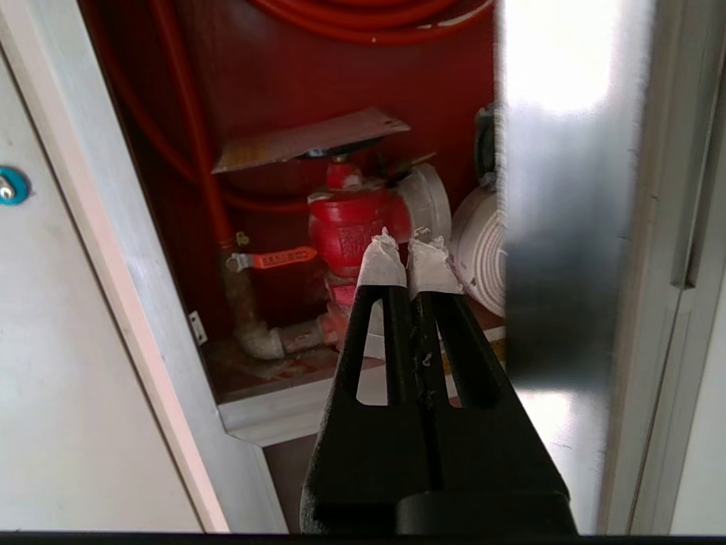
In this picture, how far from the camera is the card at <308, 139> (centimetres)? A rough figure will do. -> 52
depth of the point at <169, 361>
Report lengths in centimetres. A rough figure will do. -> 52
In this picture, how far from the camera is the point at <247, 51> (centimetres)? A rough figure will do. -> 56
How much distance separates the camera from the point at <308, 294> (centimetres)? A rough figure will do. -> 67
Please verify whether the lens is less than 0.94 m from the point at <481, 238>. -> yes
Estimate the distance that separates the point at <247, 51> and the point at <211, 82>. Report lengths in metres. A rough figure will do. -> 0.05
